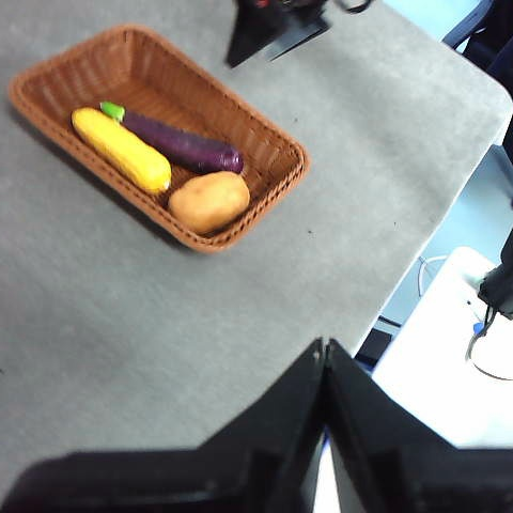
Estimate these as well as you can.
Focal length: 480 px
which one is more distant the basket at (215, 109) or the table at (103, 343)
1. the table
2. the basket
2.
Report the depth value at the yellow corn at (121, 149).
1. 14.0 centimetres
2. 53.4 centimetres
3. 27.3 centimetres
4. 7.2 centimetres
2.
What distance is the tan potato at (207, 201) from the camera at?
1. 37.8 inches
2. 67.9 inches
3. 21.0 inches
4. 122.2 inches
3.
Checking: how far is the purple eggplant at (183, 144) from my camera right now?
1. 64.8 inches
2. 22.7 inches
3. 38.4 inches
2.
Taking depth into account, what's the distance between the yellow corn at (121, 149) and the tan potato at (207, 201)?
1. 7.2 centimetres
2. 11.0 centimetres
2.
